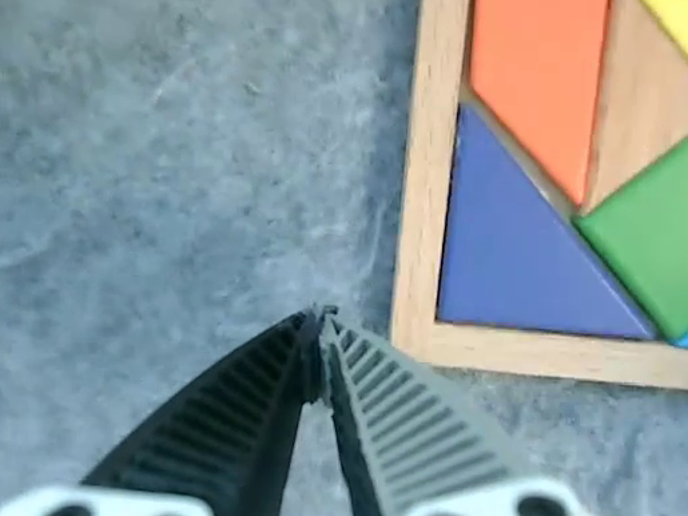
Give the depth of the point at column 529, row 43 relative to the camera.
4.9 inches from the camera.
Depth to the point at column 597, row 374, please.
Its depth is about 5.5 inches.
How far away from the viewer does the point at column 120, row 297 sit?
I'd estimate 6.0 inches.
